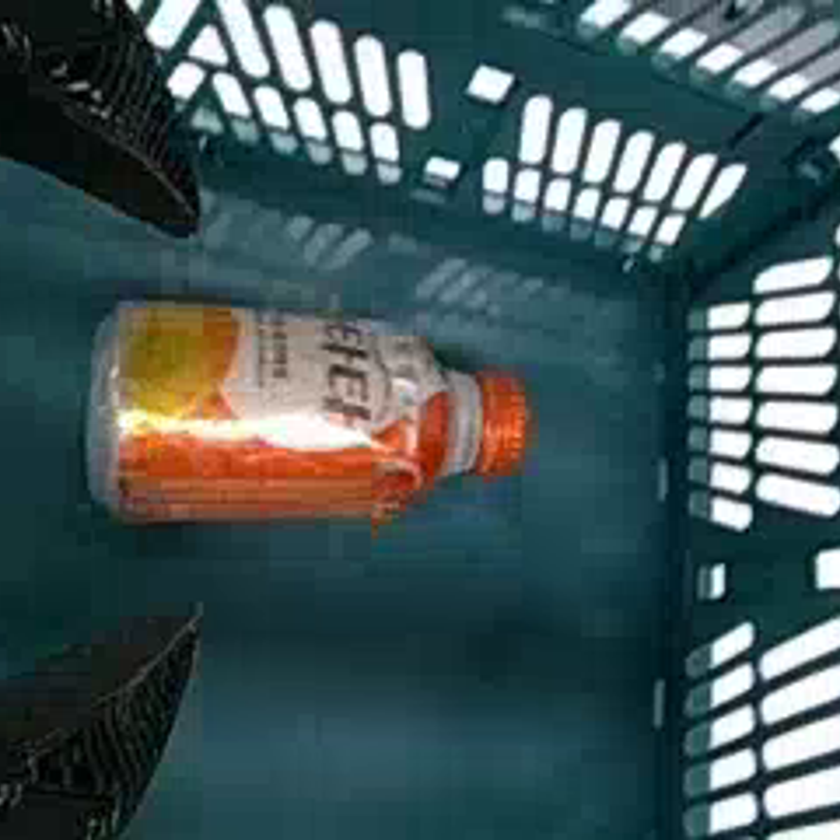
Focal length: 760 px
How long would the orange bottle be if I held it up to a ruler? 0.140 m
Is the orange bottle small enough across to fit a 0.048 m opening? no
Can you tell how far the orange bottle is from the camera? 0.232 m
